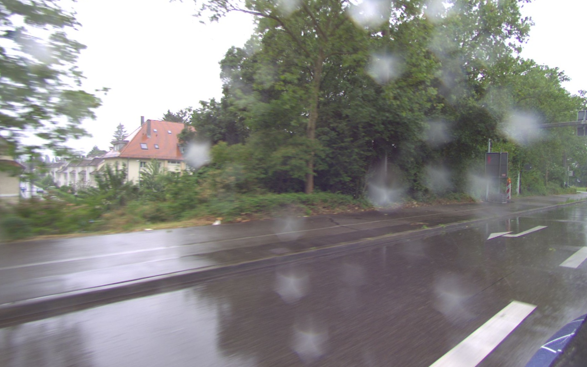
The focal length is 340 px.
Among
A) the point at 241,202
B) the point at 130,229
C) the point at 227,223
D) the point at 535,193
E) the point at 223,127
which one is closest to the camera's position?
the point at 130,229

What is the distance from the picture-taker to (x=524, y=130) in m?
30.6

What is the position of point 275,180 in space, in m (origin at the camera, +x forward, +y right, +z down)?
(13.45, -0.73, -0.11)

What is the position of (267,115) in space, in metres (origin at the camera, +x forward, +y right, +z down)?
(11.92, -0.93, -2.34)

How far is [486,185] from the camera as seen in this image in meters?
24.9

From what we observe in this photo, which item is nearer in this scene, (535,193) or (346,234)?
(346,234)

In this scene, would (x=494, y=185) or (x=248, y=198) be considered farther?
(x=494, y=185)

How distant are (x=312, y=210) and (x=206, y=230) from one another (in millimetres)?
4928

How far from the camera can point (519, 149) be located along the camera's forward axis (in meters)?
30.8

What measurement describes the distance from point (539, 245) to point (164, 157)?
2009 inches

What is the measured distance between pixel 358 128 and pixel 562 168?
4684 centimetres

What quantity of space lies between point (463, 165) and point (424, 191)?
771 cm

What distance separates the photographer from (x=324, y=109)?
15.2 m

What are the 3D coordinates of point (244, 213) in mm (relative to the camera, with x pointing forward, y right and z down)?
(10318, -1504, 877)

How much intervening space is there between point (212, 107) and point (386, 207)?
13304 mm

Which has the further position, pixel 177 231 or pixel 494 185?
pixel 494 185

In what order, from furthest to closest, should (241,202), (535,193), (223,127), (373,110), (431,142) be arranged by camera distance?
(535,193) → (223,127) → (431,142) → (373,110) → (241,202)

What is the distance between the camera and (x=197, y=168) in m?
21.4

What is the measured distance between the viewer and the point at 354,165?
44.9 feet

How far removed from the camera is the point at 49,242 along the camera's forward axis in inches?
251

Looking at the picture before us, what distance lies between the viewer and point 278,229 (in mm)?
8700

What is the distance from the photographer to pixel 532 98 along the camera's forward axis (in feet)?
88.6

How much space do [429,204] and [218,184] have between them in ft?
39.4
